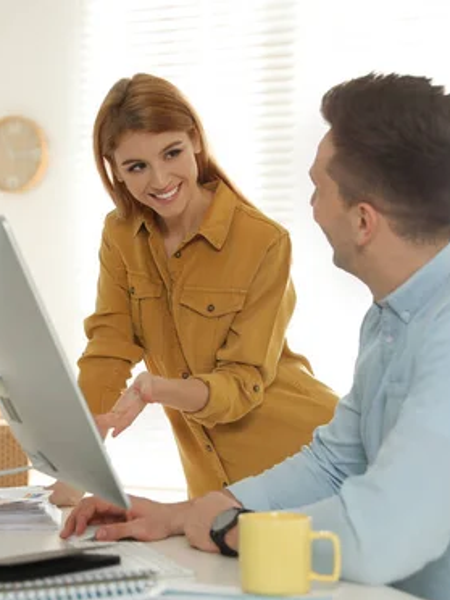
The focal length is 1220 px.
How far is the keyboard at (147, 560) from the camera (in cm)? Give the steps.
Endpoints: (89, 543), (192, 571)
True span ≈ 13.3 cm
Apparent span = √((192 - 89)² + (571 - 543)²) = 107 px
Distance from the camera = focal length · true span / apparent span = 1220 · 13.3 / 107 = 151.6 cm
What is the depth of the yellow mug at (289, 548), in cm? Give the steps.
Endpoints: (237, 556), (342, 555)
True span ≈ 11.3 cm
Apparent span = √((342 - 237)² + (556 - 555)²) = 105 px
Distance from the camera = focal length · true span / apparent span = 1220 · 11.3 / 105 = 131.3 cm
